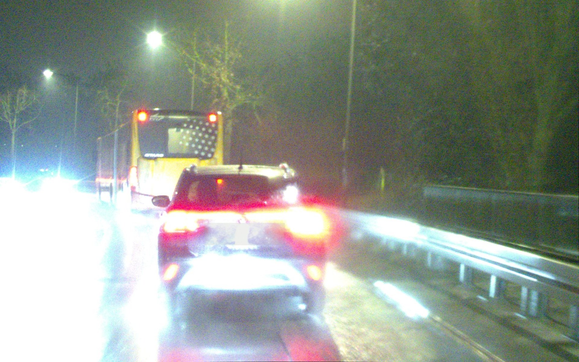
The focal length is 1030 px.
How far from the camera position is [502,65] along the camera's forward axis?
822 inches

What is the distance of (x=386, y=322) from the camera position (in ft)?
32.6

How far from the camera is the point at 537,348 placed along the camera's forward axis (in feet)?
27.2

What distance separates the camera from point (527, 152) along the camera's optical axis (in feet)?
67.3

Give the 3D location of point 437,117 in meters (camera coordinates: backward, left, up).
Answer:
(-27.60, -4.01, 1.59)

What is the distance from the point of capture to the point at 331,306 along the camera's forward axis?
31.7 ft

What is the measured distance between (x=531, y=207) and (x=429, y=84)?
13076 mm

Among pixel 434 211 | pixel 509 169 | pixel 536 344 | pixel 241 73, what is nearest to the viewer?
pixel 536 344

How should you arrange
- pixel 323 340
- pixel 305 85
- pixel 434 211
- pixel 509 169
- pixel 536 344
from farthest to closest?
pixel 305 85, pixel 434 211, pixel 509 169, pixel 323 340, pixel 536 344

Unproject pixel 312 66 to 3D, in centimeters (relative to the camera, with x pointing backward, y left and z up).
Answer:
(-5276, -125, 564)

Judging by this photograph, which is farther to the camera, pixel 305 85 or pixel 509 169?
pixel 305 85

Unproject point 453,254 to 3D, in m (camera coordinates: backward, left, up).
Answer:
(-11.75, -1.88, -0.87)

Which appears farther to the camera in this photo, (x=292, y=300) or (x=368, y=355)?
(x=292, y=300)

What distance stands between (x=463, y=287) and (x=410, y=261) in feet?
8.04

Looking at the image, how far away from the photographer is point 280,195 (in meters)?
9.67

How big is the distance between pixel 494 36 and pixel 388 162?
469 inches

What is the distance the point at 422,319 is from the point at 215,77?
101 ft

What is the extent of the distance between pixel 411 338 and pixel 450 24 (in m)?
16.9

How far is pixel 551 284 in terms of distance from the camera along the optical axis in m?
8.52

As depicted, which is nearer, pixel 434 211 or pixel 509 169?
pixel 509 169

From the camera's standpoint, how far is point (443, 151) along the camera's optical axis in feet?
99.2

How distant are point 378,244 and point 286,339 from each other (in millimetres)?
8290

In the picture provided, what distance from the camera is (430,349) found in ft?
27.8
